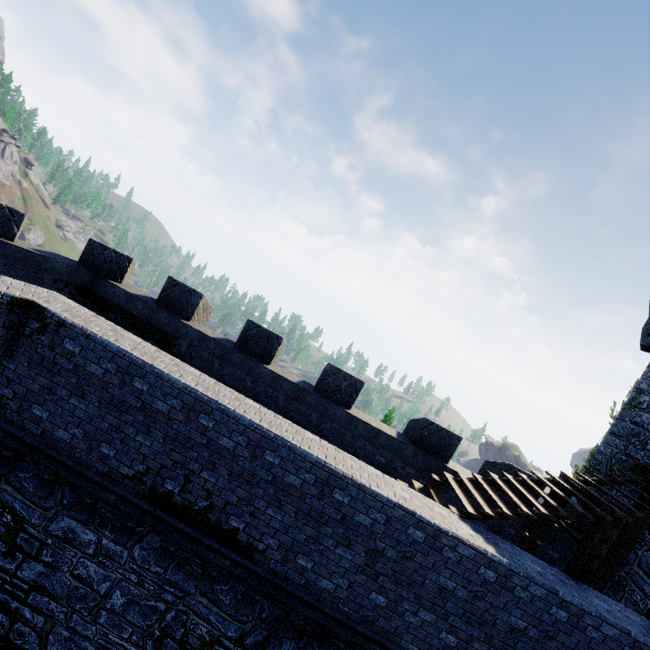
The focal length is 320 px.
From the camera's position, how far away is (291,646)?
262 inches

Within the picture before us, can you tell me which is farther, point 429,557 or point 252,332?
point 252,332

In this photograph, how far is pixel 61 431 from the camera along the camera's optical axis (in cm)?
653

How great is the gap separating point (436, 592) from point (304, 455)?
365 cm

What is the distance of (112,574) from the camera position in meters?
7.11

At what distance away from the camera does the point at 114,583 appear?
23.3 feet

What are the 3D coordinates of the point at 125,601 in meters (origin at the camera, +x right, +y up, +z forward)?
(-4.37, -6.06, 7.11)

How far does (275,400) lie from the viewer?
10.3 m

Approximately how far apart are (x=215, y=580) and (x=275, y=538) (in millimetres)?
1999

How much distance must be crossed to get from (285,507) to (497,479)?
5566 mm

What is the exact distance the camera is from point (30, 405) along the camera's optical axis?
6.54 m

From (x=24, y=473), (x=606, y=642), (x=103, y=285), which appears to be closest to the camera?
(x=606, y=642)

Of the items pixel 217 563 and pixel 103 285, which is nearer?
pixel 217 563

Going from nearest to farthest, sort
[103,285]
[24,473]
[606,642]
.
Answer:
[606,642], [24,473], [103,285]

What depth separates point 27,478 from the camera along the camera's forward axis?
7.13 metres

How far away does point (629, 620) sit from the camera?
256 inches

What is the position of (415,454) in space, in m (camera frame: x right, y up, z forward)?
(2.84, -4.05, 10.17)

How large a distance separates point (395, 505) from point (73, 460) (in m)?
6.45

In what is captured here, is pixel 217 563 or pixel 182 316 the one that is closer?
pixel 217 563

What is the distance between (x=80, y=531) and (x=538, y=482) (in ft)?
36.1

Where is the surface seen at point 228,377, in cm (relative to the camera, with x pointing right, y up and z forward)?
(-310, -167, 1040)

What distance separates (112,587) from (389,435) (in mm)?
7703

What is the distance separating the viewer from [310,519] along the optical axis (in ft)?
20.7
